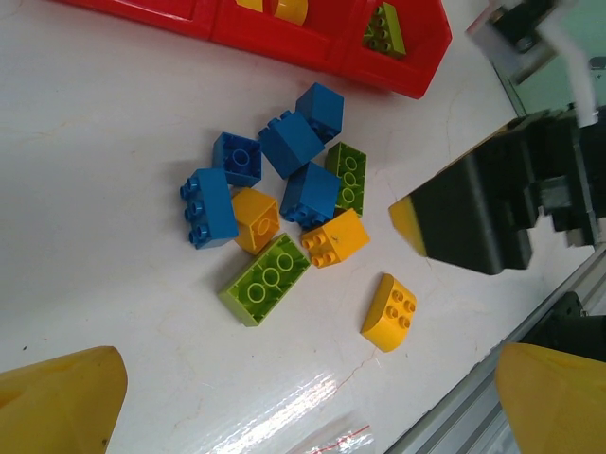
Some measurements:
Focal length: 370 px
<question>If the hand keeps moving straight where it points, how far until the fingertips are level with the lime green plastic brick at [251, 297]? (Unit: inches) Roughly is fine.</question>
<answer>6</answer>
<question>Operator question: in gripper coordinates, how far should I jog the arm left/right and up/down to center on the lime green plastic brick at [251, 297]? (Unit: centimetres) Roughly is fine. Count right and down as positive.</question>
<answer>(-4, 8)</answer>
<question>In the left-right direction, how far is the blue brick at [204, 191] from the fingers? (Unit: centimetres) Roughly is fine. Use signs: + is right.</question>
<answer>-7</answer>
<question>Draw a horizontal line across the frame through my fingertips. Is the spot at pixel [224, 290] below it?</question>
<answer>no</answer>
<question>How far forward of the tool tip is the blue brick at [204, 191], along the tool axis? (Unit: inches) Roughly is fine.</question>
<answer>6</answer>
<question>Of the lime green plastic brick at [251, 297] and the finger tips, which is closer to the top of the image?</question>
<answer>the lime green plastic brick at [251, 297]</answer>
